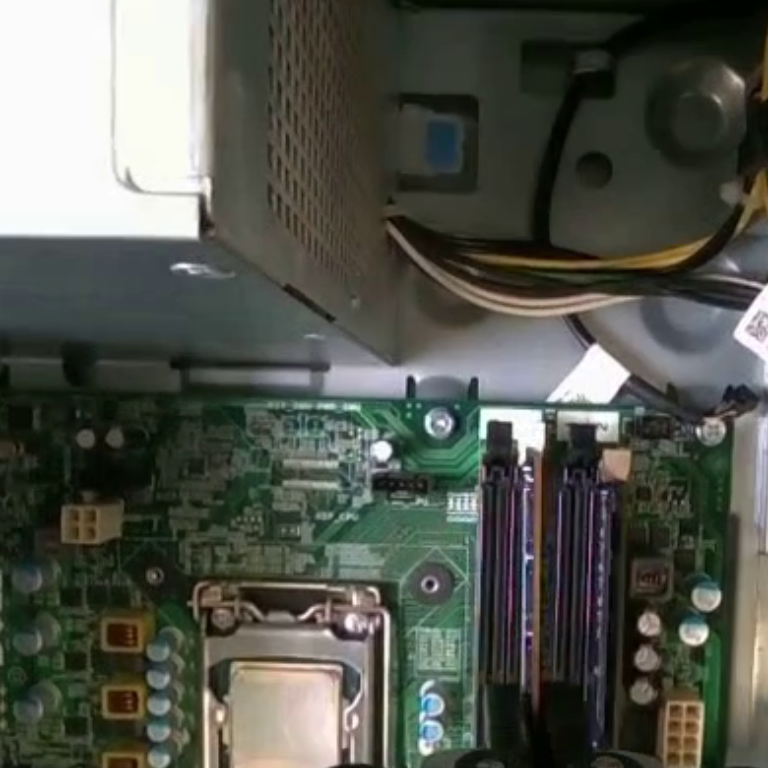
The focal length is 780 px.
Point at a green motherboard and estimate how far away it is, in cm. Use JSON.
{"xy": [87, 581], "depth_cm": 21.2}
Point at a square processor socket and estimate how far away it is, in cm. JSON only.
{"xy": [284, 721], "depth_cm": 20.9}
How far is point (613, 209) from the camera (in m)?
0.214
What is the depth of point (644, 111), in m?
0.213
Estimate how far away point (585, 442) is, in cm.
19.1
